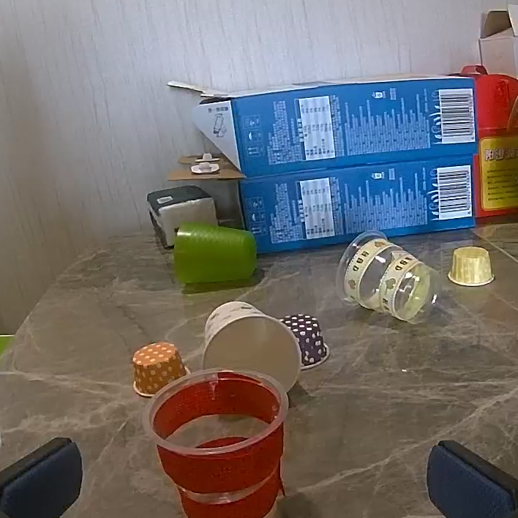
Operator: Reading the image from its top edge downward, does the orange dotted cup at (158, 363) come before the green cup at (207, 254)?
a: yes b: no
Robot: b
Operator: If the orange dotted cup at (158, 363) were shoved to the left across the picture, would it head toward the edge or the middle?
a: the edge b: the middle
Robot: a
Operator: Would a person facing the camera need to reach to their right to get the orange dotted cup at (158, 363)?
a: yes b: no
Robot: a
